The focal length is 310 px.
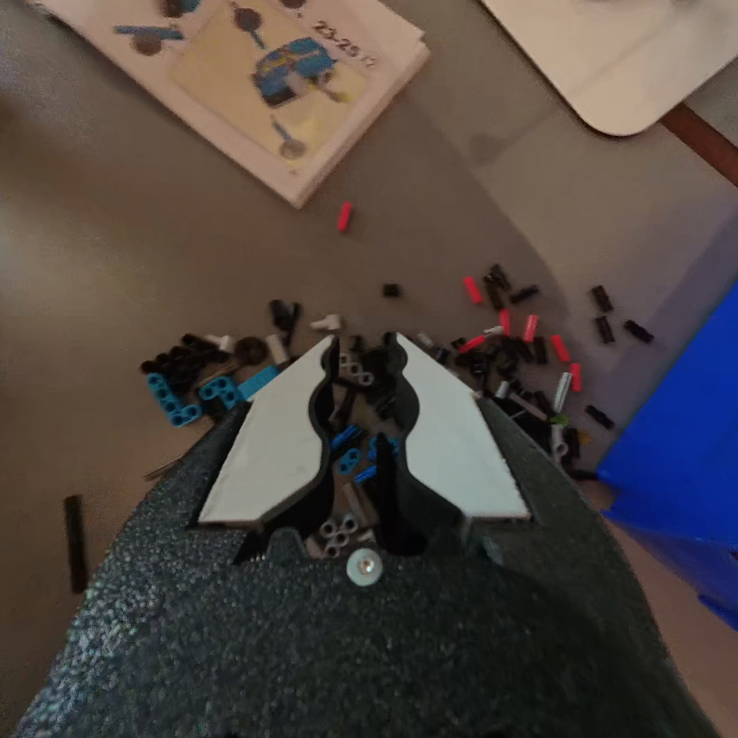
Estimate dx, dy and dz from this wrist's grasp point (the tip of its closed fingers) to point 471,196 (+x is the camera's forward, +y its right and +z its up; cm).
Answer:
(3.1, 6.1, 8.7)

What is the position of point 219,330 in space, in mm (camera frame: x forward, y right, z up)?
(170, -82, 21)

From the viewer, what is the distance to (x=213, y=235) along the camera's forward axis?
0.174 meters

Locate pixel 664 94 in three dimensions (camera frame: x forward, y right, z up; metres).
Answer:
(0.189, 0.181, 0.168)

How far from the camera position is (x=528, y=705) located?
38mm

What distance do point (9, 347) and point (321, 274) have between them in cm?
16.9

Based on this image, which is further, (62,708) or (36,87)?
(36,87)

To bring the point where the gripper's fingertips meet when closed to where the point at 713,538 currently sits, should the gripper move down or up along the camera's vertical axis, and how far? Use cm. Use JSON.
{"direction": "down", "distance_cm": 7.1}

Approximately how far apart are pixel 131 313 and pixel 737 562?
0.296m

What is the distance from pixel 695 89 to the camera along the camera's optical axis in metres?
0.195

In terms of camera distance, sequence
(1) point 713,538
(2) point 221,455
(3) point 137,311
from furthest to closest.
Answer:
(3) point 137,311 → (1) point 713,538 → (2) point 221,455

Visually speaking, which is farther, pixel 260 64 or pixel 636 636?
pixel 260 64

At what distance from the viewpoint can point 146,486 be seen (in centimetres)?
16.3

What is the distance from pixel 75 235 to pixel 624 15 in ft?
1.151

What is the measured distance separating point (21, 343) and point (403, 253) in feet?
0.694

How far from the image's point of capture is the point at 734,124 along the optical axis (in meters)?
0.194

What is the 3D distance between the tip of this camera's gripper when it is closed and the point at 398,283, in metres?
0.046

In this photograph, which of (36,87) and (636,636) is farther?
(36,87)

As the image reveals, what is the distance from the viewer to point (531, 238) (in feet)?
0.601

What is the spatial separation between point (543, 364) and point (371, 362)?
0.097 meters

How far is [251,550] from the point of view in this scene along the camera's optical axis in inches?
2.39

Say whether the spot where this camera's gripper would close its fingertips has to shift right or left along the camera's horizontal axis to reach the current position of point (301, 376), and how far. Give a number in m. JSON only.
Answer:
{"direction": "left", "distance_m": 0.022}

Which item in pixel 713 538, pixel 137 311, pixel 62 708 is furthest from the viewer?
pixel 137 311

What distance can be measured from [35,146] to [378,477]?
0.860ft

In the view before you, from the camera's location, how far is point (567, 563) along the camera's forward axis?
56 millimetres

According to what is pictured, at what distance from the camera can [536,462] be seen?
0.244ft

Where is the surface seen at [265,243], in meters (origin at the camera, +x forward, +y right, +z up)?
(0.175, -0.059, 0.071)
